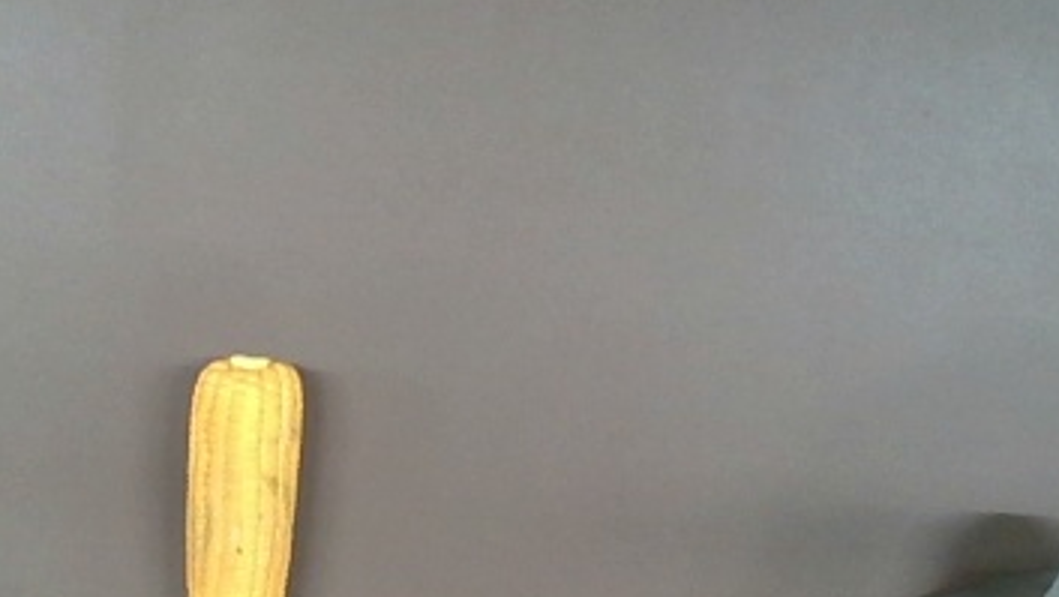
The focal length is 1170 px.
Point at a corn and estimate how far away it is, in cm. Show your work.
Position in the image: (244, 418)
Opposite edges: (188, 520), (293, 525)
Span in the image = √((293 − 188)² + (525 − 520)²) = 105 px
Real span ≈ 4.8 cm
Distance = focal length × real span / span in the image = 1170 × 4.8 / 105 = 53.5 cm
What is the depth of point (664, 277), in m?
0.549
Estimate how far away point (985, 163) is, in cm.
54.4
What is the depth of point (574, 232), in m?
0.546
